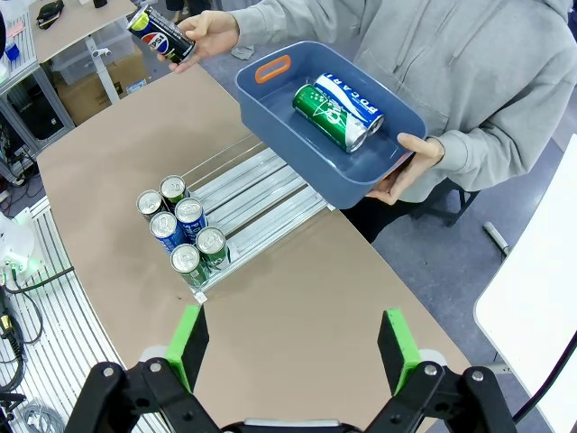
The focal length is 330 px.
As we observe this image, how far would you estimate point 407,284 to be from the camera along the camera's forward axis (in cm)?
166.5

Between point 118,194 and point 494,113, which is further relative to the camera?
point 118,194

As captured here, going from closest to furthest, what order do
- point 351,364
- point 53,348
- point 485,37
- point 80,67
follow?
point 485,37 → point 351,364 → point 53,348 → point 80,67

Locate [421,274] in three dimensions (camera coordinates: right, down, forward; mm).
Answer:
(745, 284, 1690)

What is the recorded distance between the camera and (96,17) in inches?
49.53

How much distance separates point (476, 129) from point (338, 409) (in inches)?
24.08

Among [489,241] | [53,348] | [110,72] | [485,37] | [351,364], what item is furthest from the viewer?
[489,241]

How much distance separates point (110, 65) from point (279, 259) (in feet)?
5.602

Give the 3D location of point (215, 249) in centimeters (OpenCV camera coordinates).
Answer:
(-12.6, 4.5, 55.2)

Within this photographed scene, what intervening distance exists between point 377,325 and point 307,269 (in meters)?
0.195

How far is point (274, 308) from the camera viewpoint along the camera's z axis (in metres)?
0.655

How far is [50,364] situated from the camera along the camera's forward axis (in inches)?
25.93

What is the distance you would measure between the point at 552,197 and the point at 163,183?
3.925 feet

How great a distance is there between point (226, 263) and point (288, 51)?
42.9cm

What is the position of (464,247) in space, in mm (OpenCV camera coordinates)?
(1076, 145, 1770)

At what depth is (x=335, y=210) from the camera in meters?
0.754

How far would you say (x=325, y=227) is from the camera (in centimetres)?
73.6

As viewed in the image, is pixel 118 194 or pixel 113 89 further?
pixel 113 89

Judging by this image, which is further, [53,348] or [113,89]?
[113,89]

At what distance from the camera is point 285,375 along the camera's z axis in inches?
23.72

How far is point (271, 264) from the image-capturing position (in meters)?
0.692

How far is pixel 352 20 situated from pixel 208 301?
0.685m

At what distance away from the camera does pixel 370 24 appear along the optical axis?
57.6 cm
